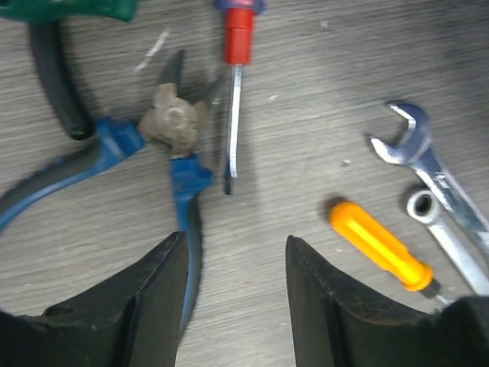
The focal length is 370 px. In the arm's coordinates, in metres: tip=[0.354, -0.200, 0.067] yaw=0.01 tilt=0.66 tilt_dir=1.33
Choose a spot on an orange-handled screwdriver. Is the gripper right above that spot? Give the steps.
Orange-handled screwdriver: at (382, 245)
Going straight down, the gripper lands at: (217, 208)
Error right in the picture ≈ 0.089 m
Error up in the picture ≈ -0.020 m
Picture right, in the arm's axes = (cos(yaw), sin(yaw)) = (cos(0.01), sin(0.01)) = (1.000, 0.010)
Picture up, in the arm's axes = (-sin(yaw), cos(yaw)) = (-0.010, 1.000)
Move = error right × picture right + error up × picture up = 0.089 × (1.000, 0.010) + (-0.020) × (-0.010, 1.000) = (0.089, -0.019) m
Target = tip + move = (0.354, -0.200) + (0.089, -0.019) = (0.443, -0.219) m
Length of the move = √(0.089² + (-0.019)²) = 0.091 m
Lined up (within 0.02 m)? 0.091 ≥ 0.02, so no
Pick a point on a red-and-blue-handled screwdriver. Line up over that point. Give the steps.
Red-and-blue-handled screwdriver: at (239, 27)
Going straight down, the gripper lands at: (217, 208)
Error right in the picture ≈ 0.006 m
Error up in the picture ≈ 0.086 m
Picture right, in the arm's axes = (cos(yaw), sin(yaw)) = (cos(0.01), sin(0.01)) = (1.000, 0.010)
Picture up, in the arm's axes = (-sin(yaw), cos(yaw)) = (-0.010, 1.000)
Move = error right × picture right + error up × picture up = 0.006 × (1.000, 0.010) + 0.086 × (-0.010, 1.000) = (0.005, 0.086) m
Target = tip + move = (0.354, -0.200) + (0.005, 0.086) = (0.359, -0.114) m
Length of the move = √(0.005² + 0.086²) = 0.086 m
Lined up to begin with (within 0.02 m)? 0.086 ≥ 0.02, so no
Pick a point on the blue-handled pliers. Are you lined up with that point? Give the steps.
Blue-handled pliers: at (172, 125)
Going straight down, the gripper lands at: (217, 208)
Error right in the picture ≈ -0.023 m
Error up in the picture ≈ 0.044 m
Picture right, in the arm's axes = (cos(yaw), sin(yaw)) = (cos(0.01), sin(0.01)) = (1.000, 0.010)
Picture up, in the arm's axes = (-sin(yaw), cos(yaw)) = (-0.010, 1.000)
Move = error right × picture right + error up × picture up = -0.023 × (1.000, 0.010) + 0.044 × (-0.010, 1.000) = (-0.023, 0.044) m
Target = tip + move = (0.354, -0.200) + (-0.023, 0.044) = (0.331, -0.156) m
Length of the move = √((-0.023)² + 0.044²) = 0.050 m
Lined up (within 0.02 m)? 0.050 ≥ 0.02, so no
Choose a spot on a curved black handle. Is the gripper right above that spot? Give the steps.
Curved black handle: at (55, 78)
Going straight down, the gripper lands at: (217, 208)
Error right in the picture ≈ -0.071 m
Error up in the picture ≈ 0.064 m
Picture right, in the arm's axes = (cos(yaw), sin(yaw)) = (cos(0.01), sin(0.01)) = (1.000, 0.010)
Picture up, in the arm's axes = (-sin(yaw), cos(yaw)) = (-0.010, 1.000)
Move = error right × picture right + error up × picture up = -0.071 × (1.000, 0.010) + 0.064 × (-0.010, 1.000) = (-0.072, 0.063) m
Target = tip + move = (0.354, -0.200) + (-0.072, 0.063) = (0.282, -0.137) m
Length of the move = √((-0.072)² + 0.063²) = 0.096 m
Lined up (within 0.02 m)? 0.096 ≥ 0.02, so no
